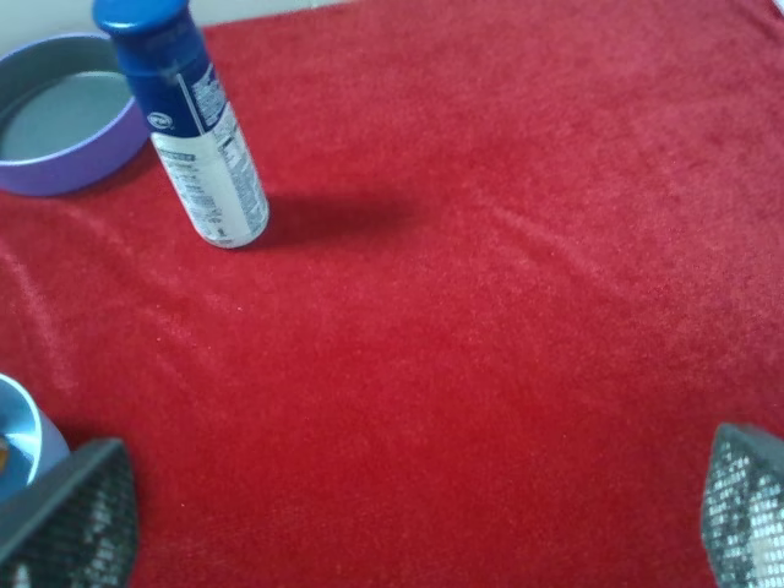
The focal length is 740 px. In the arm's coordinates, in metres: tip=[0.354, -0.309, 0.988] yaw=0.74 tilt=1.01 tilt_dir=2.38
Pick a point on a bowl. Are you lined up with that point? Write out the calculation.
Bowl: at (21, 428)
Spot straight below the gripper: below the image
Error right in the image ~ -0.240 m
Error up in the image ~ 0.142 m
Image right, in the arm's axes = (cos(yaw), sin(yaw)) = (cos(0.74), sin(0.74)) = (0.738, 0.674)
Image up, in the arm's axes = (-sin(yaw), cos(yaw)) = (-0.674, 0.738)
Move = error right * image right + error up * image up = -0.240 * (0.738, 0.674) + 0.142 * (-0.674, 0.738) = (-0.273, -0.057) m
New position = tip + move = (0.354, -0.309) + (-0.273, -0.057) = (0.081, -0.366) m
Distance to move = sqrt((-0.273)**2 + (-0.057)**2) = 0.279 m
Lined up (within 0.02 m)? 0.279 >= 0.02, so no
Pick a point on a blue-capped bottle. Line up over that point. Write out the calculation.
Blue-capped bottle: at (190, 124)
Spot straight below the gripper: below the image
Error right in the image ~ -0.128 m
Error up in the image ~ 0.269 m
Image right, in the arm's axes = (cos(yaw), sin(yaw)) = (cos(0.74), sin(0.74)) = (0.738, 0.674)
Image up, in the arm's axes = (-sin(yaw), cos(yaw)) = (-0.674, 0.738)
Move = error right * image right + error up * image up = -0.128 * (0.738, 0.674) + 0.269 * (-0.674, 0.738) = (-0.276, 0.112) m
New position = tip + move = (0.354, -0.309) + (-0.276, 0.112) = (0.078, -0.197) m
Distance to move = sqrt((-0.276)**2 + 0.112**2) = 0.298 m
Lined up before the move (within 0.02 m)? 0.298 >= 0.02, so no
